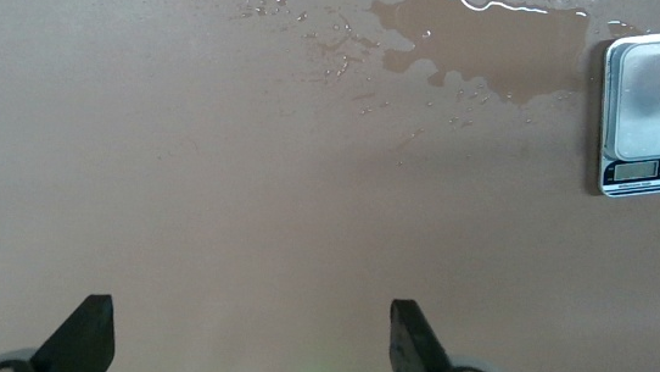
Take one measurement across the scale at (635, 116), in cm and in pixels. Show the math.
Real size ≈ 20.3 cm
Edges: (633, 37), (633, 194)
Size in pixels = 194 − 37 = 157 px
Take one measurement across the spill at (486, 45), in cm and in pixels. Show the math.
Real size ≈ 25.1 cm
Edges: (382, 26), (576, 62)
Size in pixels = √((576 − 382)² + (62 − 26)²) = 197 px
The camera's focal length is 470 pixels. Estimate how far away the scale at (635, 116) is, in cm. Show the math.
Depth = focal length × real size ÷ size in pixels = 470 × 20.3 ÷ 157 = 60.8 cm
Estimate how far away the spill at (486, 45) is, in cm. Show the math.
Depth = focal length × real size ÷ size in pixels = 470 × 25.1 ÷ 197 = 59.9 cm
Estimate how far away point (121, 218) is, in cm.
63.7
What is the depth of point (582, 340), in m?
0.685
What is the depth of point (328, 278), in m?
0.659
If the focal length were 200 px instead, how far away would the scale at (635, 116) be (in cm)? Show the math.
Depth = focal length × real size ÷ size in pixels = 200 × 20.3 ÷ 157 = 25.9 cm
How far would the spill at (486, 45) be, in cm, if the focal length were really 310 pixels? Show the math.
Depth = focal length × real size ÷ size in pixels = 310 × 25.1 ÷ 197 = 39.5 cm
